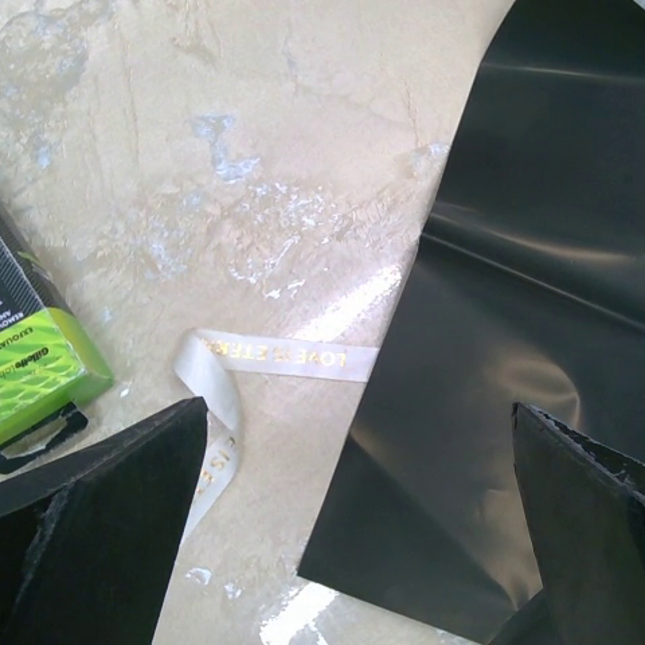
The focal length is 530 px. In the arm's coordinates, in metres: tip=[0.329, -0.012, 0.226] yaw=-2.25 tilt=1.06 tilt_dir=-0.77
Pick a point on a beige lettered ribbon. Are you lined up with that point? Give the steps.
Beige lettered ribbon: at (208, 355)
Spot straight below the gripper: (319, 429)
Offset right in the image ≈ -0.071 m
Offset up in the image ≈ 0.045 m
Image right, in the arm's axes = (cos(yaw), sin(yaw)) = (cos(-2.25), sin(-2.25)) = (-0.628, -0.778)
Image up, in the arm's axes = (-sin(yaw), cos(yaw)) = (0.778, -0.628)
Move = offset right × image right + offset up × image up = -0.071 × (-0.628, -0.778) + 0.045 × (0.778, -0.628) = (0.080, 0.027) m
Goal = tip + move = (0.329, -0.012) + (0.080, 0.027) = (0.409, 0.015) m
Length of the move = √(0.080² + 0.027²) = 0.084 m
Lined up (within 0.02 m)? 0.084 ≥ 0.02, so no
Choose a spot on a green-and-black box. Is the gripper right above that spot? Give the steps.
Green-and-black box: at (23, 362)
Spot straight below the gripper: (319, 429)
Offset right in the image ≈ -0.161 m
Offset up in the image ≈ 0.033 m
Image right, in the arm's axes = (cos(yaw), sin(yaw)) = (cos(-2.25), sin(-2.25)) = (-0.628, -0.778)
Image up, in the arm's axes = (-sin(yaw), cos(yaw)) = (0.778, -0.628)
Move = offset right × image right + offset up × image up = -0.161 × (-0.628, -0.778) + 0.033 × (0.778, -0.628) = (0.127, 0.105) m
Goal = tip + move = (0.329, -0.012) + (0.127, 0.105) = (0.456, 0.093) m
Length of the move = √(0.127² + 0.105²) = 0.165 m
Lined up (within 0.02 m)? 0.165 ≥ 0.02, so no
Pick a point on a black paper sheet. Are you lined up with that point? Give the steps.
Black paper sheet: at (609, 278)
Spot straight below the gripper: (319, 429)
Offset right in the image ≈ 0.227 m
Offset up in the image ≈ 0.119 m
Image right, in the arm's axes = (cos(yaw), sin(yaw)) = (cos(-2.25), sin(-2.25)) = (-0.628, -0.778)
Image up, in the arm's axes = (-sin(yaw), cos(yaw)) = (0.778, -0.628)
Move = offset right × image right + offset up × image up = 0.227 × (-0.628, -0.778) + 0.119 × (0.778, -0.628) = (-0.050, -0.251) m
Goal = tip + move = (0.329, -0.012) + (-0.050, -0.251) = (0.279, -0.263) m
Length of the move = √((-0.050)² + (-0.251)²) = 0.256 m
Lined up (within 0.02 m)? 0.256 ≥ 0.02, so no
